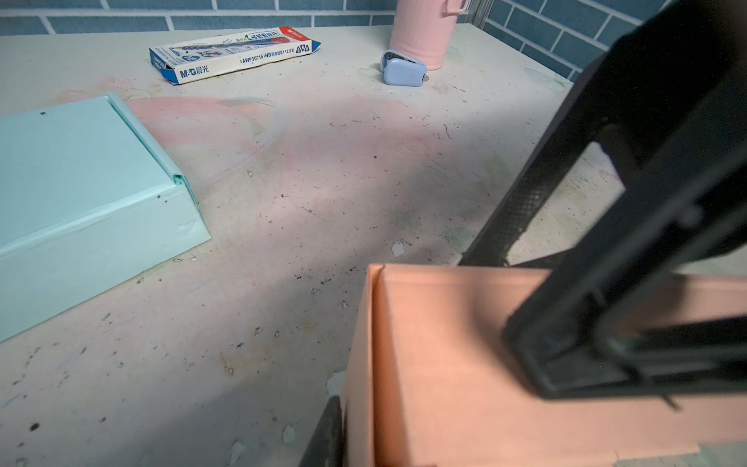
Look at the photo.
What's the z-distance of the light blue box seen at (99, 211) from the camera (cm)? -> 13
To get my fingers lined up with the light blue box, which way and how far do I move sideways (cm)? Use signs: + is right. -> -13
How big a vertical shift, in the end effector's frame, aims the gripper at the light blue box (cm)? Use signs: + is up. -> +5
